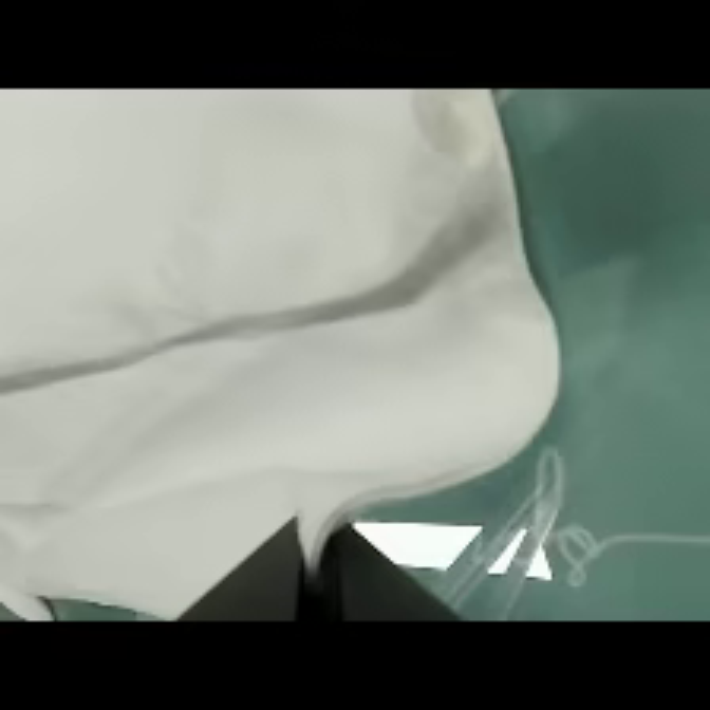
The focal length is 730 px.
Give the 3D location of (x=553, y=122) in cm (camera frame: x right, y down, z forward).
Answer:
(5.6, -6.2, 16.5)

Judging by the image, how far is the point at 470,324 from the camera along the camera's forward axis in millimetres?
198

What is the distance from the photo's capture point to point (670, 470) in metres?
0.185

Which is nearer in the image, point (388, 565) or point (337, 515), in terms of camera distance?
point (388, 565)

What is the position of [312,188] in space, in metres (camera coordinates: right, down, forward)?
(0.001, -0.059, 0.206)

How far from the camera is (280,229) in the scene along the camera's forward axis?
0.715 ft

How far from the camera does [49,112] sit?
0.241 m

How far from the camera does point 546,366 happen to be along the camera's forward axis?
0.190 m

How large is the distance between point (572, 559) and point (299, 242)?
0.402ft

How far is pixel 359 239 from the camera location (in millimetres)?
204

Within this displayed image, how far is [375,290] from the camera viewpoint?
0.685 ft

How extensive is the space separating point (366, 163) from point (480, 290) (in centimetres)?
4.5

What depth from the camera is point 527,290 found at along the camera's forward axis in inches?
7.23

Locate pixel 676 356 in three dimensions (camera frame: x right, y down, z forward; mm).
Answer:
(87, -9, 173)

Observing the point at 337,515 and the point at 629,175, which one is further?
the point at 337,515

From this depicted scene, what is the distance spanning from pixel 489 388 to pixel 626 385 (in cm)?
3.5

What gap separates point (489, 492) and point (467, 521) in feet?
0.050

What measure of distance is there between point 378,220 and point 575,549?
110 mm

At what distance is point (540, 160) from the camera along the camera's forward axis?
169mm

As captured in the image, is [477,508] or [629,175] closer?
[629,175]
